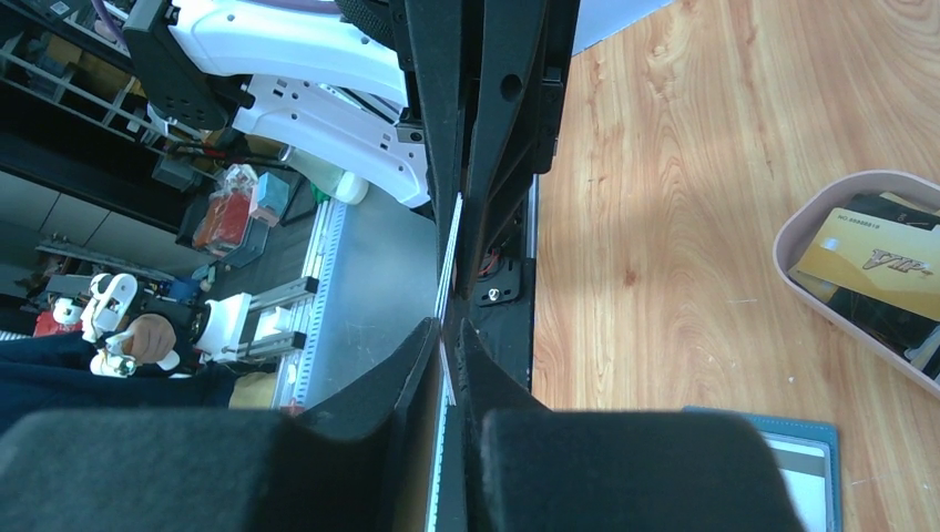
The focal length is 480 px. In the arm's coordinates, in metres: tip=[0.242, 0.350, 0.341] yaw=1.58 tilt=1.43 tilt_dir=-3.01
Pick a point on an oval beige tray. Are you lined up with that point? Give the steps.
Oval beige tray: at (879, 182)
Spot straight below the gripper: (730, 451)
Error right in the picture ~ 0.148 m
Error up in the picture ~ 0.160 m
Picture right, in the arm's axes = (cos(yaw), sin(yaw)) = (cos(1.58), sin(1.58)) = (-0.009, 1.000)
Picture up, in the arm's axes = (-sin(yaw), cos(yaw)) = (-1.000, -0.009)
Move = error right * picture right + error up * picture up = 0.148 * (-0.009, 1.000) + 0.160 * (-1.000, -0.009) = (-0.161, 0.147) m
Target = tip + move = (0.242, 0.350) + (-0.161, 0.147) = (0.081, 0.497) m
Length of the move = sqrt((-0.161)**2 + 0.147**2) = 0.218 m
Lined up (within 0.02 m)? 0.218 >= 0.02, so no
